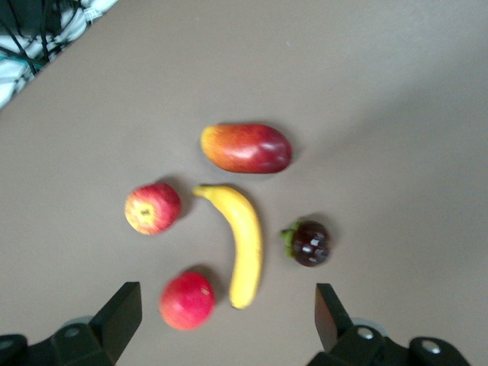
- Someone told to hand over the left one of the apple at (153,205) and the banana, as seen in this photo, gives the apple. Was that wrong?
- No
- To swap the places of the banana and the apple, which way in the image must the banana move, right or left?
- Left
